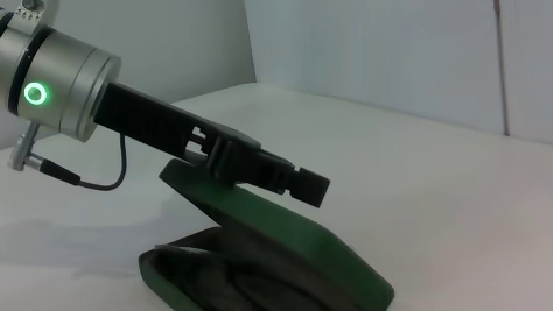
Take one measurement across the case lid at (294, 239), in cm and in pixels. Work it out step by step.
Physical size ≈ 15.8 cm
Edges: (169, 164), (392, 298)
Apparent size = √((392 - 169)² + (298 - 164)²) = 260 px
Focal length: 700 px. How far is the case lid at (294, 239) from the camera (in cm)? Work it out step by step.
Depth = focal length × physical size / apparent size = 700 × 15.8 / 260 = 42.5 cm
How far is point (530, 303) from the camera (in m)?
0.392
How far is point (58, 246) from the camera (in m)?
0.553
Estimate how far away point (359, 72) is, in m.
0.776
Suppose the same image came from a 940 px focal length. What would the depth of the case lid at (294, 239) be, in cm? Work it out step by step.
Depth = focal length × physical size / apparent size = 940 × 15.8 / 260 = 57.1 cm
